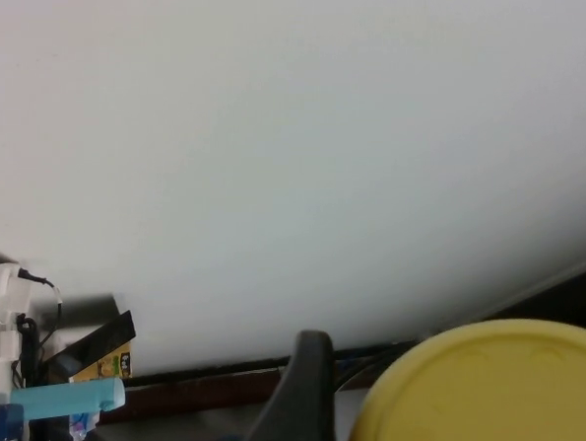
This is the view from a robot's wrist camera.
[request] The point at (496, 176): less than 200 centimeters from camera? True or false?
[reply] true
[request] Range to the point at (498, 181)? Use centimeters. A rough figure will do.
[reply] From the lens, the point at (498, 181) is about 131 centimeters away.
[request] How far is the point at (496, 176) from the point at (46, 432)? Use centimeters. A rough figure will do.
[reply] The distance separating the point at (496, 176) and the point at (46, 432) is roughly 125 centimeters.
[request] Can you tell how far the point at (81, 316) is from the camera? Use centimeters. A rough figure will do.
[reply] The point at (81, 316) appears at a camera distance of 175 centimeters.
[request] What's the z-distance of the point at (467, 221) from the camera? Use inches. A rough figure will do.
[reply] The distance from the camera to the point at (467, 221) is 59 inches.
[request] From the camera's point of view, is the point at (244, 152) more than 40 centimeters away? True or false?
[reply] true
